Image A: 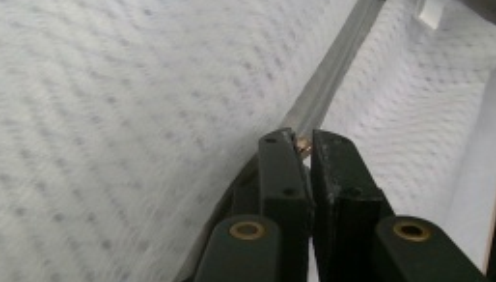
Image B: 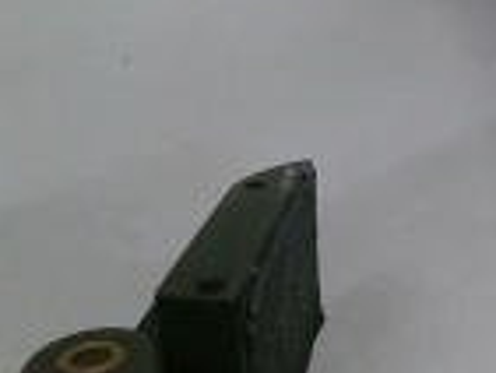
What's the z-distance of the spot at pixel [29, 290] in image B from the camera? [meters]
0.141

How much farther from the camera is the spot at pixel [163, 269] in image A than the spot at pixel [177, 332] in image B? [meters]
0.039

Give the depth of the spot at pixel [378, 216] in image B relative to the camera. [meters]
0.149

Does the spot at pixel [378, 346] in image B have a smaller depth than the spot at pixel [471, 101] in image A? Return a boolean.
True

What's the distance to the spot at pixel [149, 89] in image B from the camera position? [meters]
0.157

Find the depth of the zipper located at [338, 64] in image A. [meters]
0.170

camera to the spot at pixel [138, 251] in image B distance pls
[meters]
0.144

